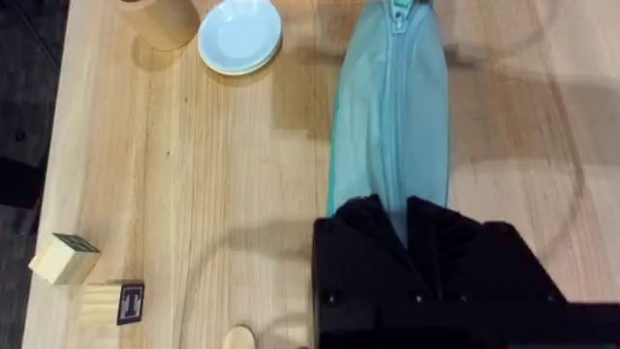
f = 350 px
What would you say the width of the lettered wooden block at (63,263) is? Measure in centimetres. 3.7cm wide.
